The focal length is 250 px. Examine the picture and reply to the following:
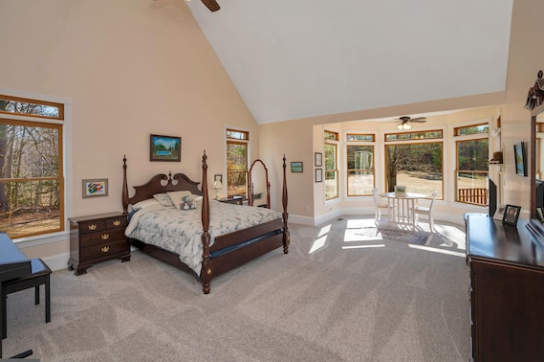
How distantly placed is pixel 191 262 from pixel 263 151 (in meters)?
4.42

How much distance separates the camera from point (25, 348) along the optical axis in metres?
2.23

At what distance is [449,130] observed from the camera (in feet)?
20.7

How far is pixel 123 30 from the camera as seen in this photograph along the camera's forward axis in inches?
175

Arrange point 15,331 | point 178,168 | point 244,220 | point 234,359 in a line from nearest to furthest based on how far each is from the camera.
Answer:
point 234,359
point 15,331
point 244,220
point 178,168

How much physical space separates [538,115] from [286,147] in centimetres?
498

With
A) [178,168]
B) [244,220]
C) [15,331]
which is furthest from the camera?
[178,168]

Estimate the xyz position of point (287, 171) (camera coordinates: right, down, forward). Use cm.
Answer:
(42, -24, 676)

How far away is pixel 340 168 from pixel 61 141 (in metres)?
6.33

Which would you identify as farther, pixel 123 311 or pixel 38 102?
pixel 38 102

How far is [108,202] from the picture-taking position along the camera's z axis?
4.39 m

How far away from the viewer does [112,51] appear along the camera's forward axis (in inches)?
171

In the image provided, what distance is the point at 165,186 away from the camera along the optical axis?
198 inches

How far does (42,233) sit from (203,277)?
2.61 metres

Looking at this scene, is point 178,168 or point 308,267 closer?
point 308,267

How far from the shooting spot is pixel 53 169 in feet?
12.8

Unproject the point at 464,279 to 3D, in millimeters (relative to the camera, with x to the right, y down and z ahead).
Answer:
(2464, 1252, 3196)

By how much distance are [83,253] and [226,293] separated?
2219mm

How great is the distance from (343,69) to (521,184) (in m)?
3.25

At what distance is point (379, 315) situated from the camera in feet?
8.24

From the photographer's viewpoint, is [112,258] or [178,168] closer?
[112,258]

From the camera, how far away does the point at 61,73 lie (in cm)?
387

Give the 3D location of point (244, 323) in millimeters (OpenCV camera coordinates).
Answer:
(-257, 1350, 2459)
